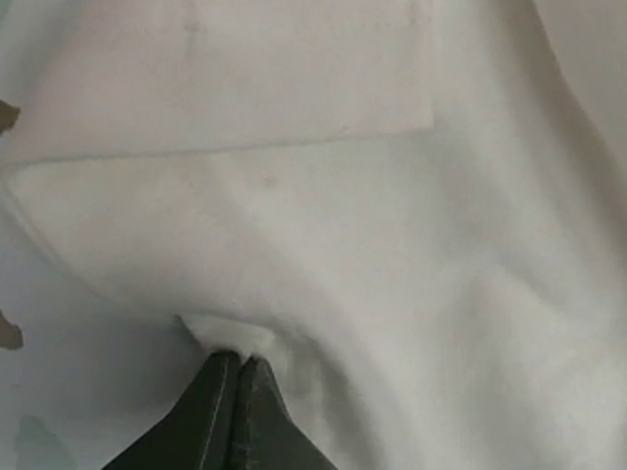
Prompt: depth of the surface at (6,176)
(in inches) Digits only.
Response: 4.9

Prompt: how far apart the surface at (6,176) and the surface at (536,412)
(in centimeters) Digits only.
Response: 11.8

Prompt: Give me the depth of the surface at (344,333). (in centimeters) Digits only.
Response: 14.5

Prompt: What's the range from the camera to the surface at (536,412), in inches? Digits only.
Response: 6.1

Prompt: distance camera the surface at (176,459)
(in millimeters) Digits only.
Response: 89

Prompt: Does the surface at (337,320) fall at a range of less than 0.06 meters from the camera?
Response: no

